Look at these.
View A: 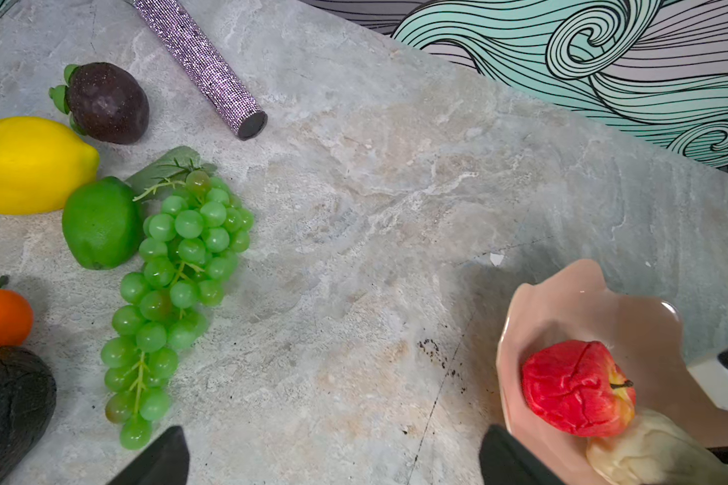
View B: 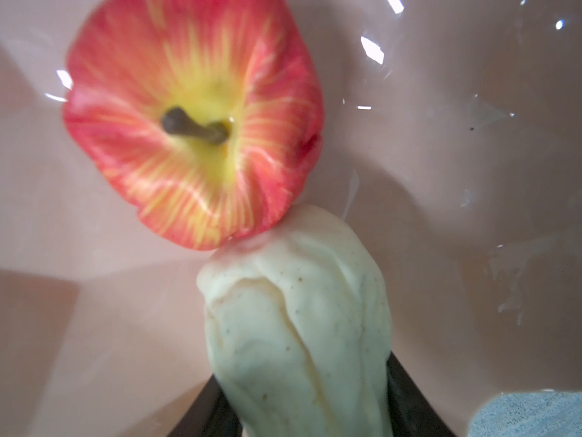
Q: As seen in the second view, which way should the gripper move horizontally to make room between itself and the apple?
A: right
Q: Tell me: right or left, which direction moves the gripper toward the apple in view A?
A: right
